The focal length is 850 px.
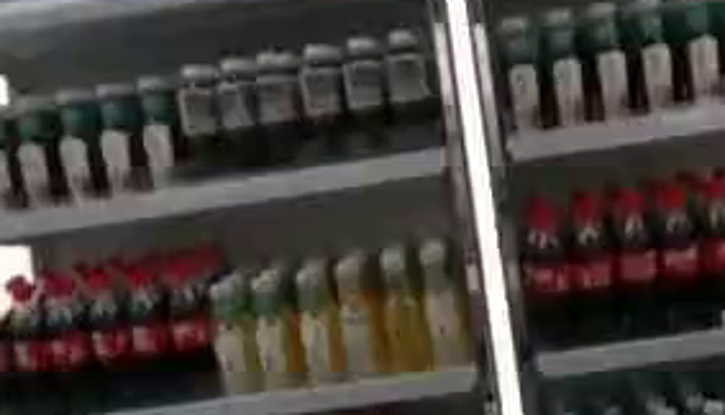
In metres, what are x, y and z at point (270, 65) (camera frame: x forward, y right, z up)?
(1.492, -0.152, 0.238)

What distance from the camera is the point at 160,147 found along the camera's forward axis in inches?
58.86

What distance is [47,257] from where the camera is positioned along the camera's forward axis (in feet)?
6.092

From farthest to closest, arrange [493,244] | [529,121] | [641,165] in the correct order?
[641,165] > [529,121] > [493,244]

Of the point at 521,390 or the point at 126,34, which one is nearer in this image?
the point at 521,390

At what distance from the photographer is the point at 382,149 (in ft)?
4.866

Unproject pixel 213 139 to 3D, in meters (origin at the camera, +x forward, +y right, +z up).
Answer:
(1.502, -0.249, 0.113)

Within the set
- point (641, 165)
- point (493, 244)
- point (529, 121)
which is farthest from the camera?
point (641, 165)

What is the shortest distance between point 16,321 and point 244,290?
39.4 cm

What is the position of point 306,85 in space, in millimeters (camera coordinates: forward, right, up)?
(1463, -90, 200)

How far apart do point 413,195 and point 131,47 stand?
627 millimetres

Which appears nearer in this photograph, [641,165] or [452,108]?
[452,108]

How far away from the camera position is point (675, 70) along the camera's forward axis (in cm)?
138.4

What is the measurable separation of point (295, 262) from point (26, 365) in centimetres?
49.2

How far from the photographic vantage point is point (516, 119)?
55.43 inches

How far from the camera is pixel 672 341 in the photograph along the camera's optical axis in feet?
4.159

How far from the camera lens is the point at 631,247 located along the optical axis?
4.427 ft

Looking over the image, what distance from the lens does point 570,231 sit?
139.0 cm

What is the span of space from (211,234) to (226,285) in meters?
0.329

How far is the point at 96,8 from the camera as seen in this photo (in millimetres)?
1496

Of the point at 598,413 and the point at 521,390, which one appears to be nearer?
the point at 521,390

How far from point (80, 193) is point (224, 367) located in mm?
392

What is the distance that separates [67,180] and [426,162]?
62.3 centimetres
